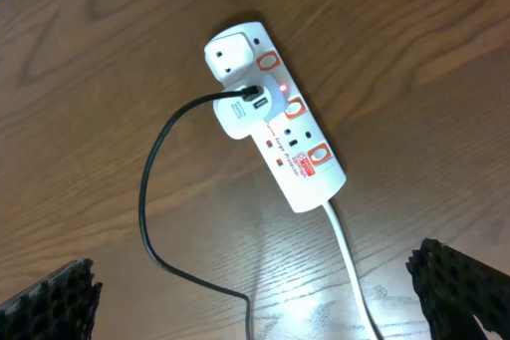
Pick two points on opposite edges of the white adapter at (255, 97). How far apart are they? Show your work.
Actual span ≈ 20.5 cm
Edges: (220, 34), (315, 207)
Apparent span = √((315 - 220)² + (207 - 34)²) = 197 px
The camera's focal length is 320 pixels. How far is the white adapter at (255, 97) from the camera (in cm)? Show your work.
Depth = focal length · actual span / apparent span = 320 · 20.5 / 197 = 33.3 cm
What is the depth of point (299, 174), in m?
0.338
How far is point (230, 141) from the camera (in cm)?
37.7
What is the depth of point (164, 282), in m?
0.428
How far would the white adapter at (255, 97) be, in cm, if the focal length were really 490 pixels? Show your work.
Depth = focal length · actual span / apparent span = 490 · 20.5 / 197 = 51.0 cm
